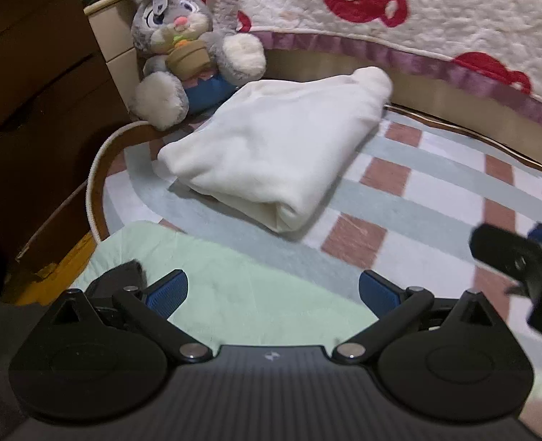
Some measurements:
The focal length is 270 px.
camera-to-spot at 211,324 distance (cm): 26.7
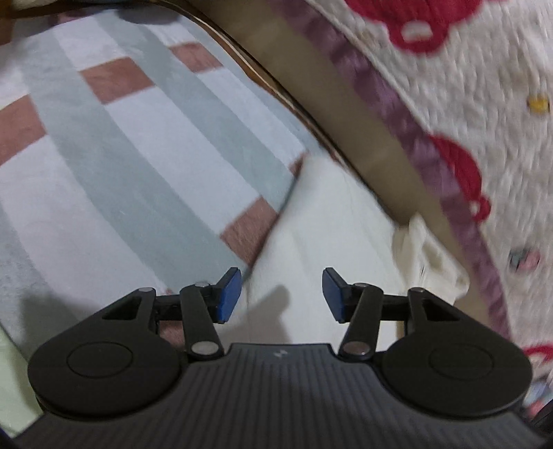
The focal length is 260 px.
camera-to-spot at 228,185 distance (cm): 24.1
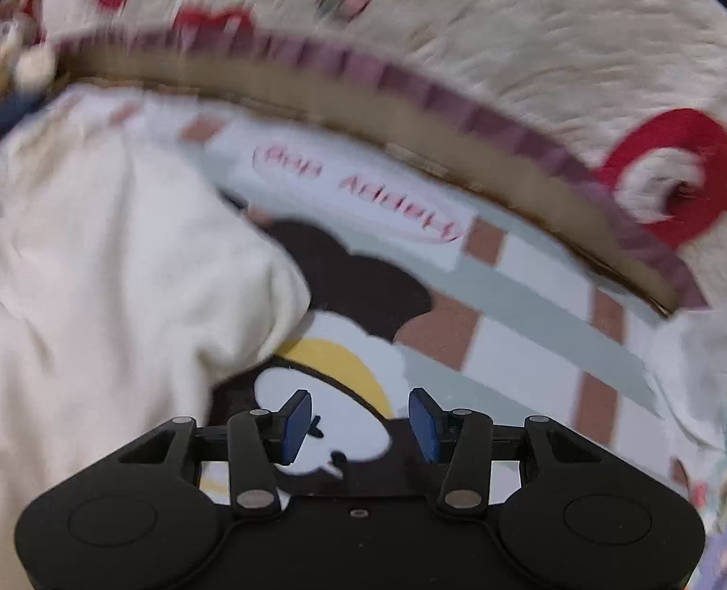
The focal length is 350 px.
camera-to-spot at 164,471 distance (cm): 5.7
